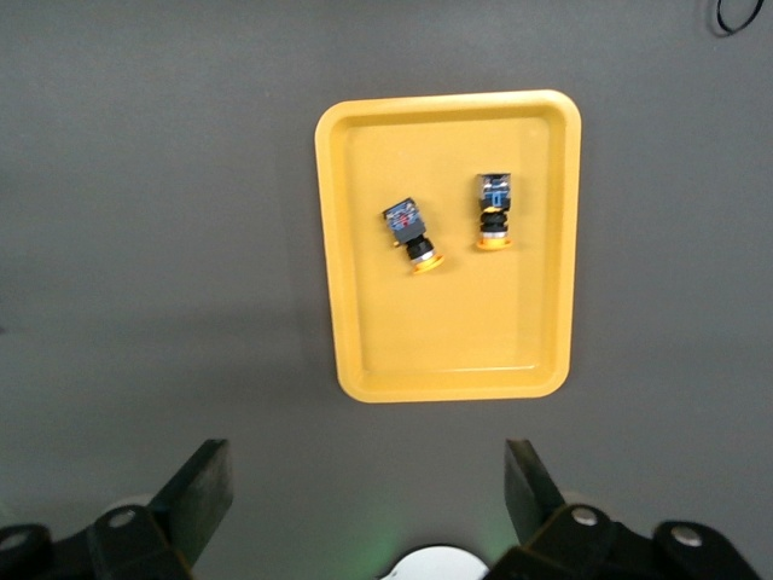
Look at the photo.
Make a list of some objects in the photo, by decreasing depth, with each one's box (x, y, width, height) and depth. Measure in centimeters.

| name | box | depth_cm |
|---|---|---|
| yellow plastic tray | [315, 91, 266, 311] | 54.9 |
| small toy figure | [383, 198, 61, 76] | 48.5 |
| small toy figure | [477, 174, 35, 76] | 46.7 |

